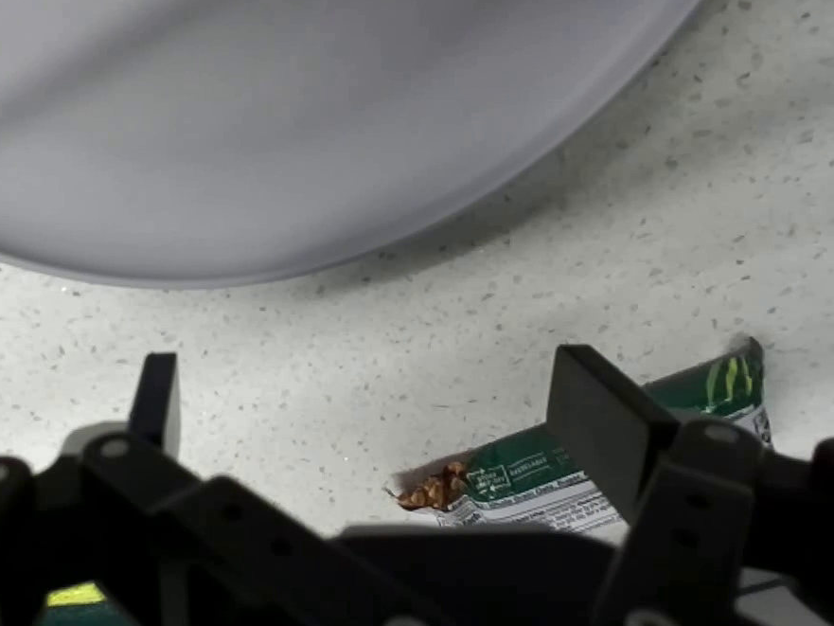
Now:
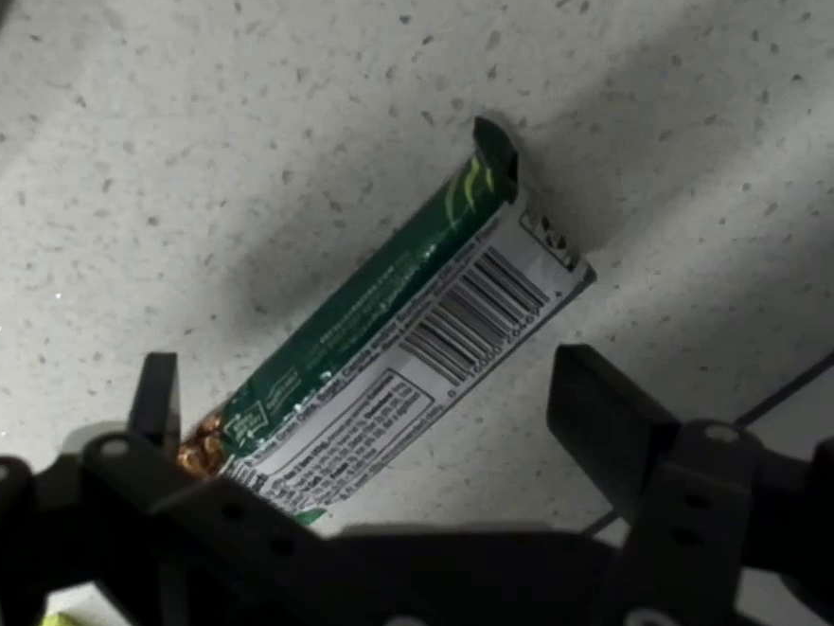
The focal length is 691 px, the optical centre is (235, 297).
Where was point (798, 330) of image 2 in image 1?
out of view
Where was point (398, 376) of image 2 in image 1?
hidden
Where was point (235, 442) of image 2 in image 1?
[475, 488]
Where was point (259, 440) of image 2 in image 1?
[497, 495]
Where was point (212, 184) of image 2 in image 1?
[553, 318]
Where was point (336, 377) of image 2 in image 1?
[577, 473]
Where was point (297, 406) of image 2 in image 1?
[540, 483]
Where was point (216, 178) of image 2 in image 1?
[557, 315]
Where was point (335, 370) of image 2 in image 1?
[579, 469]
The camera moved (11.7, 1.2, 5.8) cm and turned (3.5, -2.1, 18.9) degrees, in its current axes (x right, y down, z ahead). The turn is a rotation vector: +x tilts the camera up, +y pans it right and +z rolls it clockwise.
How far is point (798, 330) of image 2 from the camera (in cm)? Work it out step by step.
In image 1: out of view, so can't triangulate
Depth ≈ 21.8 cm
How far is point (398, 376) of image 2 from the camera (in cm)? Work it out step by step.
In image 1: hidden, so can't triangulate
Depth ≈ 17.4 cm
